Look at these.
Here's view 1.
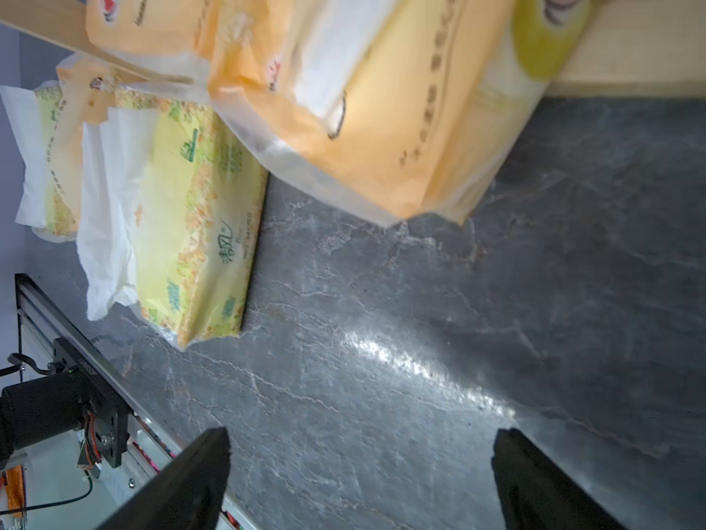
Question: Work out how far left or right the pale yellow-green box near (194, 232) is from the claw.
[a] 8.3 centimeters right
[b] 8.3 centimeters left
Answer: [b] 8.3 centimeters left

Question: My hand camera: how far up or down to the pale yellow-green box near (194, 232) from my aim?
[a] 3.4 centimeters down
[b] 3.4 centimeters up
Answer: [b] 3.4 centimeters up

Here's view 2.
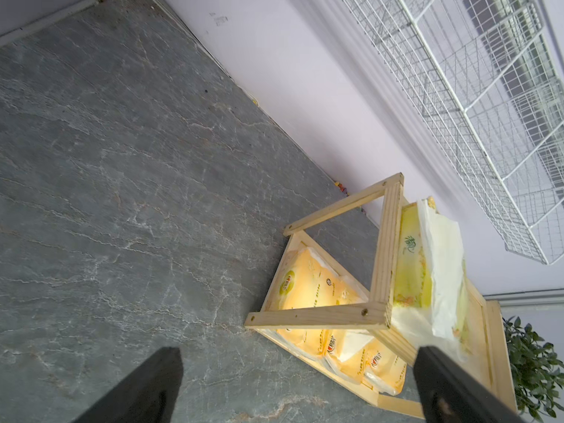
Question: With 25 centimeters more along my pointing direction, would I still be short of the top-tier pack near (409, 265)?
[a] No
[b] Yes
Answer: [a] No

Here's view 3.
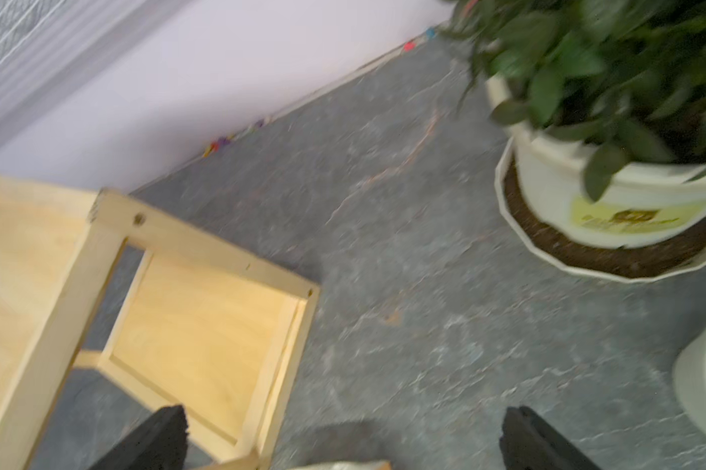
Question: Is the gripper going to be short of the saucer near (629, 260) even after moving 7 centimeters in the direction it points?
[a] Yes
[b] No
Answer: [a] Yes

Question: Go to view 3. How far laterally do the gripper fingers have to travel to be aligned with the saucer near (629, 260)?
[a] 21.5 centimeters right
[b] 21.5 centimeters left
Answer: [a] 21.5 centimeters right

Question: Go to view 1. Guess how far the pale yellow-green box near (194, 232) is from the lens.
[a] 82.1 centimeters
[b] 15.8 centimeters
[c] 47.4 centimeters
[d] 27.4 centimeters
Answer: [b] 15.8 centimeters

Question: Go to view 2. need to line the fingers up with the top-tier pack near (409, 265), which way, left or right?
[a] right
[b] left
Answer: [a] right

